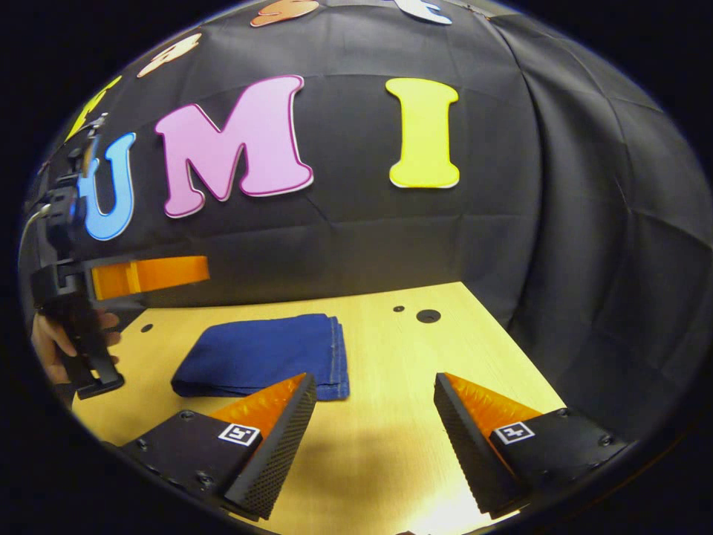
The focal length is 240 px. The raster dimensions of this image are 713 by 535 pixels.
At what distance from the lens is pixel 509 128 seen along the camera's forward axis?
1.322 feet

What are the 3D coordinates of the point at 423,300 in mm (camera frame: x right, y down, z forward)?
(162, 91, 554)

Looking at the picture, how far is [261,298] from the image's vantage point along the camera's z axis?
609 mm

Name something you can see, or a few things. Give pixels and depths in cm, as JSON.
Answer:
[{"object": "wooden table", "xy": [411, 357], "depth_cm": 38.6}, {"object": "blue jeans", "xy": [265, 354], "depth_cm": 40.5}]

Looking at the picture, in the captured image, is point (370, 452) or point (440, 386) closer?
point (440, 386)

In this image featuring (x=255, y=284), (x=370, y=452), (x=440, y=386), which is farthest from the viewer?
(x=255, y=284)

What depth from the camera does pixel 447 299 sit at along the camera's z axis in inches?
21.21

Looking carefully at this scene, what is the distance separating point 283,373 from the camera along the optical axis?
0.355m

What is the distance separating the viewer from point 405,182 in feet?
1.528

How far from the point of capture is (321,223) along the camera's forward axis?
1.654 feet

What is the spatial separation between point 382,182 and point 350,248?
0.183 meters

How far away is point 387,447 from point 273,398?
23.1 cm

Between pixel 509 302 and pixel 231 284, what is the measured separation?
831 mm

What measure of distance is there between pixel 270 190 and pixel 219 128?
0.727ft

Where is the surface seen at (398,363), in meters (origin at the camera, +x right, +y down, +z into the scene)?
(0.071, 0.188, 0.375)

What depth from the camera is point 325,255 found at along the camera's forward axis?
547 mm

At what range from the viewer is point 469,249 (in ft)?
1.820
